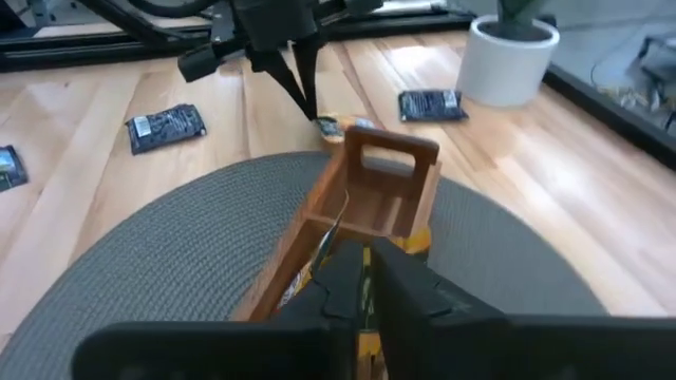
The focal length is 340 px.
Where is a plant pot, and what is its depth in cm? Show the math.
Pixel: (503, 68)
Endpoints: (465, 51), (544, 70)
Span in the image = sqrt((544 - 465)^2 + (70 - 51)^2) = 81 px
Physical span: about 8.6 cm
Distance from the camera = focal length * physical span / span in the image = 340 * 8.6 / 81 = 36.1 cm
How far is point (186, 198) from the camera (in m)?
0.293
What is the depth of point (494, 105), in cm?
39.7
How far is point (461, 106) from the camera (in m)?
0.407
